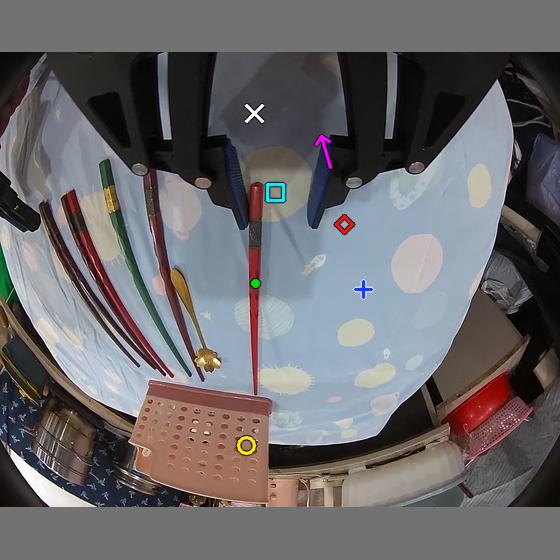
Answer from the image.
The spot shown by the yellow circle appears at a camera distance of 0.197 meters.
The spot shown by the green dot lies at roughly 0.151 meters from the camera.
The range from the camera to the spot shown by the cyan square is 0.118 meters.
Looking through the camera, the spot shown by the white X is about 0.091 meters away.
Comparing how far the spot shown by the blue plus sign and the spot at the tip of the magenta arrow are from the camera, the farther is the spot shown by the blue plus sign.
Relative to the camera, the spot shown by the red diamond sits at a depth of 0.126 meters.
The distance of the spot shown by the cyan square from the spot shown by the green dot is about 0.064 meters.
